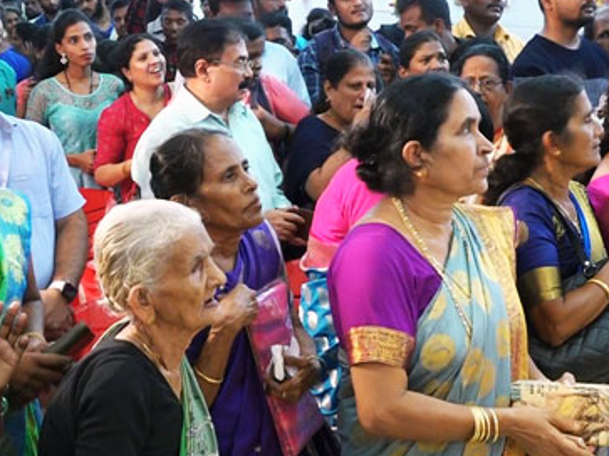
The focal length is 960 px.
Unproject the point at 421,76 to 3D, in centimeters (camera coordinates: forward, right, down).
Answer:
(189, 23, -30)

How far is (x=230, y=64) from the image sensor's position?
119 inches

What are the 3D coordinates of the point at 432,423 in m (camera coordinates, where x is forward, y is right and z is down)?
(1.75, 0.23, 0.35)

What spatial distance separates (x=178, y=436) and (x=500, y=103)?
83.4 inches

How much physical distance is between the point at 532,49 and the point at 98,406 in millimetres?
2743

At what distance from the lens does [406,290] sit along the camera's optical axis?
1.77 meters

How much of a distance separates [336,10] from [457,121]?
113 inches

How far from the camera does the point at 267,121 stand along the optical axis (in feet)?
12.1

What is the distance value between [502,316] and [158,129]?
1376 mm

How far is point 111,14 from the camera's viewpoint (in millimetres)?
8583

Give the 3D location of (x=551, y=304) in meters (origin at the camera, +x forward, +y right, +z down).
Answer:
(2.03, 0.51, 0.16)

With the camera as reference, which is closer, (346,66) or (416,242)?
(416,242)

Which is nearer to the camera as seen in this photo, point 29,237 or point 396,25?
point 29,237

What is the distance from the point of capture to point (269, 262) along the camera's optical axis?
2.12 m

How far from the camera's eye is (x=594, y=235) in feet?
7.24

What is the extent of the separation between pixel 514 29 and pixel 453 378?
26.9 ft

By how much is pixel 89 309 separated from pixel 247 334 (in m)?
0.65

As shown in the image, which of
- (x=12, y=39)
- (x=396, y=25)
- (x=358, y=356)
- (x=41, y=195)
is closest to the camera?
(x=358, y=356)

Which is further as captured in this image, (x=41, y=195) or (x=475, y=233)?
(x=41, y=195)

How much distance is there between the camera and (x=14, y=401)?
1861 millimetres

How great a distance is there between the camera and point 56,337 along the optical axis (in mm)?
2221

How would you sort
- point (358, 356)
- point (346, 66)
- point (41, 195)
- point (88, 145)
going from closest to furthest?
point (358, 356)
point (41, 195)
point (346, 66)
point (88, 145)

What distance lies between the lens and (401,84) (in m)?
1.89
